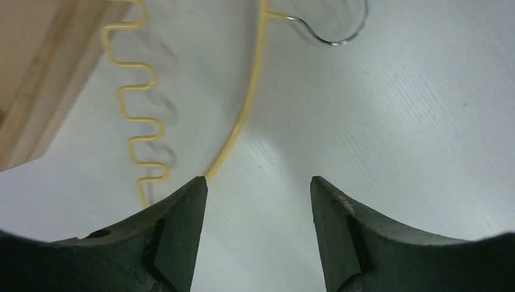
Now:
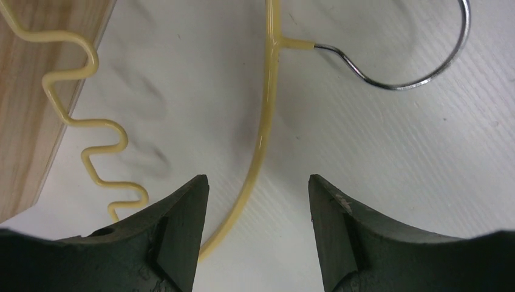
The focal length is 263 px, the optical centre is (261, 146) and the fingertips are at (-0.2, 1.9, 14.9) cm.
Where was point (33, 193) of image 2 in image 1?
[46, 142]
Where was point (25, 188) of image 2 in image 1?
[43, 134]
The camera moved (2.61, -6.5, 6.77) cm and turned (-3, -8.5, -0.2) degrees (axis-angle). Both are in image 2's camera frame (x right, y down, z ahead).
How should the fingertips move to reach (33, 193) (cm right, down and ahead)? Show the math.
Match in image 1: (46, 142)
Lens distortion: small
Corrected for the turn = (46, 142) rotated by (3, 8.5, 0.2) degrees = (104, 129)
Disparity in x = 104 − 33 = 71 px
Pixels from centre = 104 − 261 = -157 px
Depth = (focal length × move right − pixels from centre × move ahead) / disparity = (263 × 2.61 − (-157) × 6.77) / 71 = (686.43 − (-1062.89)) / 71 = 1749.32 / 71 = 24.6 cm
Right of the camera ≈ -21.6 cm
Down from the camera ≈ 4.4 cm
From the fingertips = (right, down, depth) − fingertips = (-21.6, 4.4, 24.6) − (-0.2, 1.9, 14.9) = (-21.4, 2.5, 9.7) cm
If I closed now, would that point be between the fingertips? no
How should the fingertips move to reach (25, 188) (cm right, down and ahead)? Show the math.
Match in image 1: (43, 134)
Lens distortion: small
Corrected for the turn = (43, 134) rotated by (3, 8.5, 0.2) degrees = (101, 121)
Disparity in x = 101 − 25 = 76 px
Pixels from centre = 101 − 261 = -160 px
Depth = (focal length × move right − pixels from centre × move ahead) / disparity = (263 × 2.61 − (-160) × 6.77) / 76 = (686.43 − (-1083.2)) / 76 = 1769.63 / 76 = 23.3 cm
Right of the camera ≈ -21.2 cm
Down from the camera ≈ 3.8 cm
From the fingertips = (right, down, depth) − fingertips = (-21.2, 3.8, 23.3) − (-0.2, 1.9, 14.9) = (-21.0, 1.9, 8.4) cm
If I closed now, would that point be between the fingertips? no
